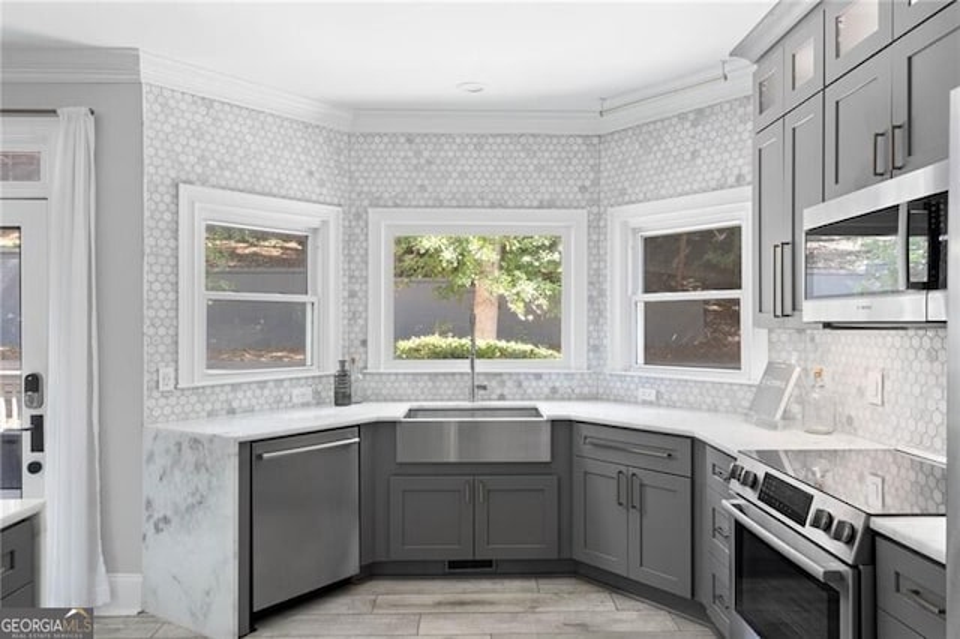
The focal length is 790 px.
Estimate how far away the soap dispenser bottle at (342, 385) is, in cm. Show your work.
Opposite edges: (342, 359), (342, 406)
Real span ≈ 27.2 cm
Span in pixels = 406 − 359 = 47 px
Depth = focal length × real span / span in pixels = 790 × 27.2 / 47 = 457.2 cm
